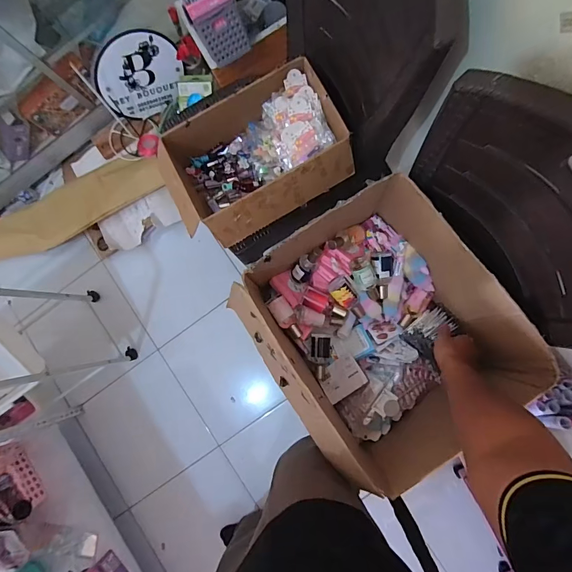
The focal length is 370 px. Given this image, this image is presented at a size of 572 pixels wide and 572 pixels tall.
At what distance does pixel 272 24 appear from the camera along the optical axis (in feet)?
3.49

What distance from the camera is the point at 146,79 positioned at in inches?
47.50

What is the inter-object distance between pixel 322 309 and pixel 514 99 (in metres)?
0.43

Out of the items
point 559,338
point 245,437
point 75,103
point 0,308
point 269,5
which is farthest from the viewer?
point 245,437

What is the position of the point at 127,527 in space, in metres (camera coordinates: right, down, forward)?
(-0.535, 0.814, 1.249)

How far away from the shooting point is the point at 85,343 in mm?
1376

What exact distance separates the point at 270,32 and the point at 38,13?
674mm

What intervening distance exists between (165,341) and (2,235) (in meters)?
0.77

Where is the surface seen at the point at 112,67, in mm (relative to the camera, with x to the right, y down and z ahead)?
(-525, -662, 1124)

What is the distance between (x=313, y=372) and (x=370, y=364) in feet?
0.39

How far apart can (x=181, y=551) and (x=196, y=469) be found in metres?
0.26

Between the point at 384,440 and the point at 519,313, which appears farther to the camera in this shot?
the point at 384,440

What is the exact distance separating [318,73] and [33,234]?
129.7 centimetres

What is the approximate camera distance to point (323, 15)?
0.68 m

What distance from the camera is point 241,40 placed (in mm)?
977

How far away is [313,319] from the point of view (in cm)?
74.6

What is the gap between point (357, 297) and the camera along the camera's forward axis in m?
0.74

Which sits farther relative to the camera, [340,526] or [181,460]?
[181,460]

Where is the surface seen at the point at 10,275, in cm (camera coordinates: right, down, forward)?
(-108.6, -4.3, 146.5)

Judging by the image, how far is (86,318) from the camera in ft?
4.42

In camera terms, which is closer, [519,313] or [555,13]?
[555,13]

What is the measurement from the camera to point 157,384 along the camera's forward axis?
135.4 centimetres

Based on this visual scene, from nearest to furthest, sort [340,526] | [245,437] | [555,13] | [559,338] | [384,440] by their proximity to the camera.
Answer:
[555,13] < [340,526] < [559,338] < [384,440] < [245,437]
